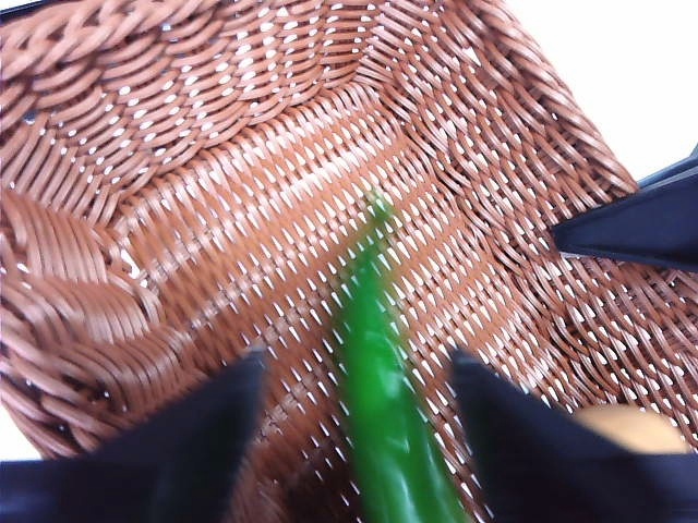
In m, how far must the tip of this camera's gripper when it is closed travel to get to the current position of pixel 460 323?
0.107

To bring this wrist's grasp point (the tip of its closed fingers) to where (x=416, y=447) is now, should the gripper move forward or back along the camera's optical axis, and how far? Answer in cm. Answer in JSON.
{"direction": "forward", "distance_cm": 5.4}

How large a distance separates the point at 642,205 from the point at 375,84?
0.129m

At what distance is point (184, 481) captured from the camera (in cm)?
8.4

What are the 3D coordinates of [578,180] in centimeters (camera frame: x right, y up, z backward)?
(9.4, 3.5, -21.1)

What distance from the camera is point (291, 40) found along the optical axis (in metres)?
0.196

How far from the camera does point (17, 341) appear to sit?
13.1 cm

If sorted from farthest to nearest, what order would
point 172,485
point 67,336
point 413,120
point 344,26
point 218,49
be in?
point 413,120 → point 344,26 → point 218,49 → point 67,336 → point 172,485

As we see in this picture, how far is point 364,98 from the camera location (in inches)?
9.85

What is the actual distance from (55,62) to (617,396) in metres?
0.257

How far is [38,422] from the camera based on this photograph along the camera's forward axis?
128 mm

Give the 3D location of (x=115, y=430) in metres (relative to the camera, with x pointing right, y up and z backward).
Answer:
(-0.067, -0.047, -0.139)

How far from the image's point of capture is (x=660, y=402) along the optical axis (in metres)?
0.222

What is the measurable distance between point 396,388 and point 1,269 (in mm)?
139

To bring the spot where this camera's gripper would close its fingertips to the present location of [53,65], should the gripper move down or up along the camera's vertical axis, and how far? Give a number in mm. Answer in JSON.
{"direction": "up", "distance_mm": 85}

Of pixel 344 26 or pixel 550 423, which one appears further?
pixel 344 26

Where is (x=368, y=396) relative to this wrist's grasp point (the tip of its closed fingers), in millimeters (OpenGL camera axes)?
(4, -26, -61)

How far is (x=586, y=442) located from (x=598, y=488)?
18 millimetres

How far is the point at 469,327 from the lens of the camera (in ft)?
0.753

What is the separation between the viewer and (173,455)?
0.261 ft

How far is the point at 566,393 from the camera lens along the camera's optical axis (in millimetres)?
236

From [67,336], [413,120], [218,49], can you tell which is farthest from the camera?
[413,120]

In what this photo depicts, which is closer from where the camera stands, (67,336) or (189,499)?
(189,499)

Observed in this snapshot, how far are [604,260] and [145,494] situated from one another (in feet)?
0.667

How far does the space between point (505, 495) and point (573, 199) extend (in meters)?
0.153

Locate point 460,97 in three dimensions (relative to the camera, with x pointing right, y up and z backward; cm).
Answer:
(4.6, 7.4, -22.3)
